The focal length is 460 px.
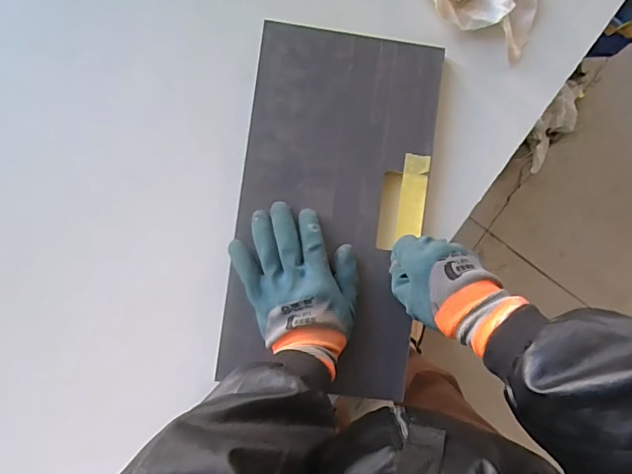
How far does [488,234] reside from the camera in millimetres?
1336

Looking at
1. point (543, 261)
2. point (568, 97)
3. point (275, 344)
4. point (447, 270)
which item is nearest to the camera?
point (447, 270)

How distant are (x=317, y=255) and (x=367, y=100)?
7.40 inches

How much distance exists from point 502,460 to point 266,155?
0.369 meters

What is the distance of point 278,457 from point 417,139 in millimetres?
354

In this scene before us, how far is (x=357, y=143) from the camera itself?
1.677 feet

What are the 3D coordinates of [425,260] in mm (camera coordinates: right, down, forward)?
(103, 22, 429)

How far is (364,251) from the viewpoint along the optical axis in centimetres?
50.2

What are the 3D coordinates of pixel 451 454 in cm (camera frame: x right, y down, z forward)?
(11.0, 17.7, 37.2)

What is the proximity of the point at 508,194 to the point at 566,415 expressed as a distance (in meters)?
1.103

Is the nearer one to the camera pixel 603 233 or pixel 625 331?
pixel 625 331

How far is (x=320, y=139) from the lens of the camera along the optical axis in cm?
50.8

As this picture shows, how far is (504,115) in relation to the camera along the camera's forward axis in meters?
0.533

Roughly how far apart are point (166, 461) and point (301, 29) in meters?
0.443

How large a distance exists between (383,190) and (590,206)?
3.840ft

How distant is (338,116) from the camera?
51.2 cm

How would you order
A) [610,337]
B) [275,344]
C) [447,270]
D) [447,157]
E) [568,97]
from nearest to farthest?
[610,337] < [447,270] < [275,344] < [447,157] < [568,97]

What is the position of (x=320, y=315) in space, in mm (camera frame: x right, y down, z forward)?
(5, 78, 454)

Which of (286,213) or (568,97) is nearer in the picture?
(286,213)

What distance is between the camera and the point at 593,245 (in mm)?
1374

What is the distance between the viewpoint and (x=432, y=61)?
518mm

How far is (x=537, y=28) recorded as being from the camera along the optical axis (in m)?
0.544

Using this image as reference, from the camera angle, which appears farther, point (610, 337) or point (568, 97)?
point (568, 97)
